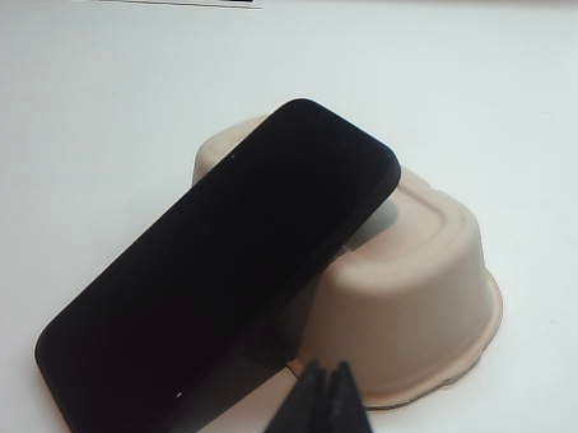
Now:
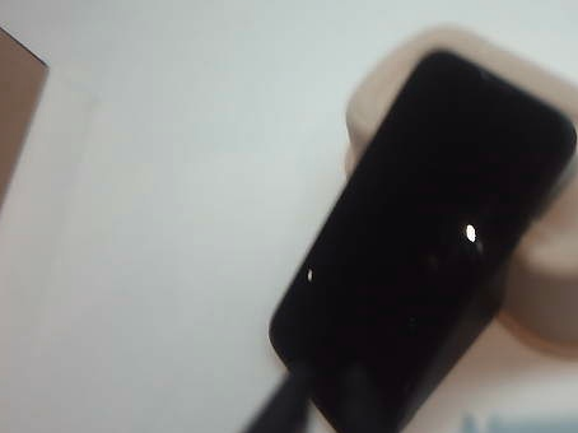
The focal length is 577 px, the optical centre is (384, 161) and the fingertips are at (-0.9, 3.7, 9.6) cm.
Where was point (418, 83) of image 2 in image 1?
[275, 120]
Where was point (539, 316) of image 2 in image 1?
[332, 349]
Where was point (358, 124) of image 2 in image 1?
[207, 157]
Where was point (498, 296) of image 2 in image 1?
[294, 341]
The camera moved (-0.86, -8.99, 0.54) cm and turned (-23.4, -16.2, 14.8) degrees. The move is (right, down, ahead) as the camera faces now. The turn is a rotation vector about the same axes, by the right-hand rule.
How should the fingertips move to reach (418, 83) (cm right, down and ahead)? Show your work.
Match in image 1: (275, 120)
Lens distortion: small
Without the rotation = (275, 120) rotated by (23.4, 16.2, -14.8) degrees = (397, -123)
Parallax in y = -123 - 83 = -206 px
Pixels from centre = -123 - 161 = -284 px
Depth = (focal length × move down - pixels from centre × move ahead) / parallax = (577 × (-8.99) - (-284) × 0.54) / (-206) = (-5187.23 - (-153.36)) / (-206) = -5033.87 / (-206) = 24.4 cm
Right of the camera = (x - centre x) × depth / focal length = (418 - 384) × 24.4 / 577 = 1.4 cm
Down from the camera = (y - centre y) × depth / focal length = (83 - 161) × 24.4 / 577 = -3.3 cm
From the fingertips = (right, down, depth) - fingertips = (1.4, -3.3, 24.4) - (-0.9, 3.7, 9.6) = (2.3, -7.0, 14.8) cm
Would closing now pinch that exact spot? no
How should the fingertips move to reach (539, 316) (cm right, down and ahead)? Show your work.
Match in image 1: (332, 349)
Lens distortion: small
Without the rotation = (332, 349) rotated by (23.4, 16.2, -14.8) degrees = (514, 95)
Parallax in y = 95 - 316 = -221 px
Pixels from centre = 95 - 161 = -66 px
Depth = (focal length × move down - pixels from centre × move ahead) / parallax = (577 × (-8.99) - (-66) × 0.54) / (-221) = (-5187.23 - (-35.64)) / (-221) = -5151.59 / (-221) = 23.3 cm
Right of the camera = (x - centre x) × depth / focal length = (539 - 384) × 23.3 / 577 = 6.3 cm
Down from the camera = (y - centre y) × depth / focal length = (316 - 161) × 23.3 / 577 = 6.3 cm
From the fingertips = (right, down, depth) - fingertips = (6.3, 6.3, 23.3) - (-0.9, 3.7, 9.6) = (7.2, 2.6, 13.7) cm
Would closing now pinch that exact spot? no
